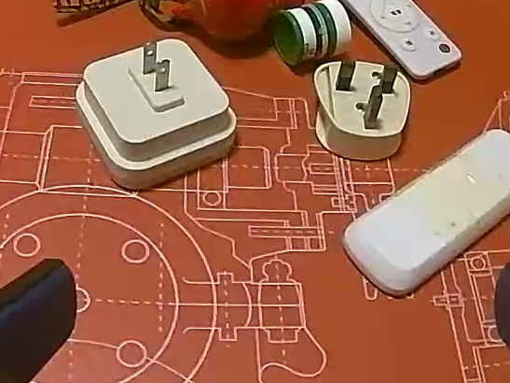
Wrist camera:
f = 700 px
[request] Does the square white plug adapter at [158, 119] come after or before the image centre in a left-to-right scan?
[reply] before
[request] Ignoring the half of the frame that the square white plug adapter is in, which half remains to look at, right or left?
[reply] right
